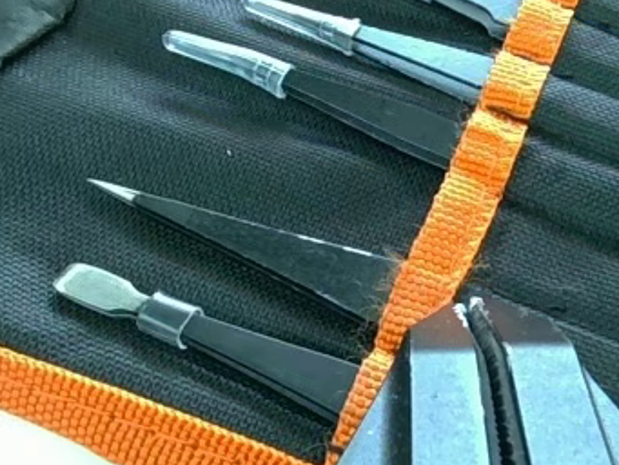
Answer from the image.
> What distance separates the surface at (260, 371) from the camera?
4.2 inches
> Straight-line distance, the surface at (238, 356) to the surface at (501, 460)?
2.0 inches
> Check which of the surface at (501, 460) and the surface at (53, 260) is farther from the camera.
The surface at (53, 260)
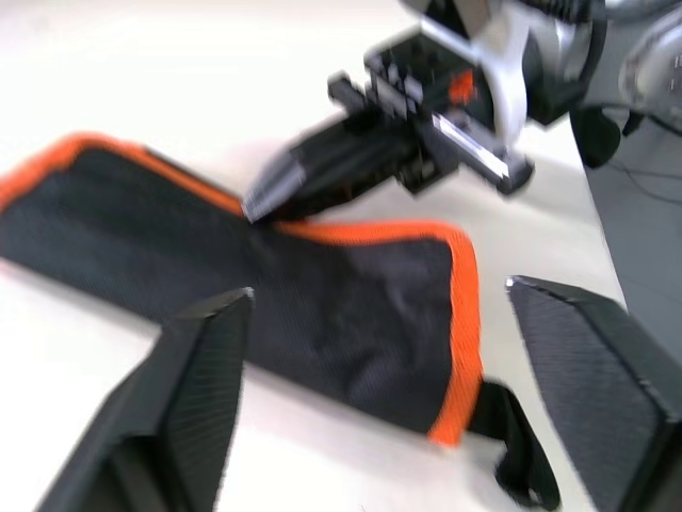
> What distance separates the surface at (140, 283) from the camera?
6.0 inches
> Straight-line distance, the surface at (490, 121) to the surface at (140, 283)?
6.2 inches
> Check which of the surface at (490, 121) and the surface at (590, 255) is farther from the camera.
The surface at (590, 255)
